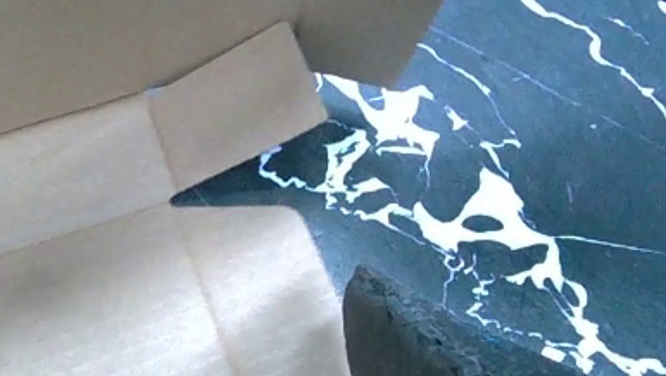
[request] Please compute the straight-line distance between pixel (653, 269) and pixel (313, 152).
Options: 19 millimetres | 183 millimetres | 86 millimetres | 40 millimetres
[reply] 86 millimetres
[request] For this image, determine the depth of pixel (540, 332).
Options: 185 millimetres | 709 millimetres | 362 millimetres
[reply] 185 millimetres
[request] Give the depth of pixel (313, 152) relative to the camera.
Options: 667 millimetres | 357 millimetres | 191 millimetres
[reply] 191 millimetres
[request] Pixel (565, 66) from pixel (62, 112), distance?
Options: 135 millimetres | 240 millimetres
[reply] 135 millimetres
